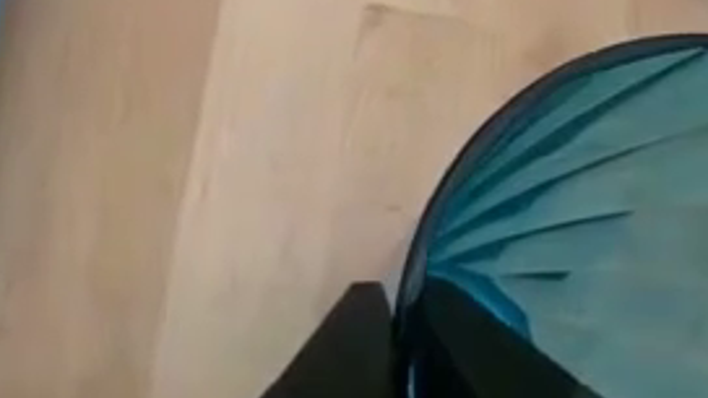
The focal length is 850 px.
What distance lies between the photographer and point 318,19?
0.902ft

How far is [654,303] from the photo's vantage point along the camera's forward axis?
141mm

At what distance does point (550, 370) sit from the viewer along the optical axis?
0.260 feet

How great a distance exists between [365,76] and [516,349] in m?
0.197

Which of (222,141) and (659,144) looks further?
(222,141)

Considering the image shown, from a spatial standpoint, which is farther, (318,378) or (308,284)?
(308,284)

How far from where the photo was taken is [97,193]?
0.249 meters

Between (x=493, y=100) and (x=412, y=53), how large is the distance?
31mm

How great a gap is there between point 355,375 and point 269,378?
0.174 metres

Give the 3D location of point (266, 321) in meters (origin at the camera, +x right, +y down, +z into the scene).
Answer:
(-0.026, 0.036, 0.249)

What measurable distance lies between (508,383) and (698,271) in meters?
0.076

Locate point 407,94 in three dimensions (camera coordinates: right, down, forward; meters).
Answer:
(0.017, -0.034, 0.274)

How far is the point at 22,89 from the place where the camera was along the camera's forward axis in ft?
0.828

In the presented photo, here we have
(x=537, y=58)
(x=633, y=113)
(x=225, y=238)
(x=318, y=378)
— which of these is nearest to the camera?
(x=318, y=378)

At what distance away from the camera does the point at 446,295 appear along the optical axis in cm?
10.1

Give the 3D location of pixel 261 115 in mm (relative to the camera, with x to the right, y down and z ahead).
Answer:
(-30, -26, 264)

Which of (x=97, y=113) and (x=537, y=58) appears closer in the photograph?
(x=97, y=113)

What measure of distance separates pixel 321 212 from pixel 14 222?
92mm

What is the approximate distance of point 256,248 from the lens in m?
0.254

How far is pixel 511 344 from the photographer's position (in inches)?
3.38

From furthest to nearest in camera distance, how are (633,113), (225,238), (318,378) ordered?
(225,238), (633,113), (318,378)

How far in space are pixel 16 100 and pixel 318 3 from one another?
10.1 cm

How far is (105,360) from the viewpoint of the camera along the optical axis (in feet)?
0.784
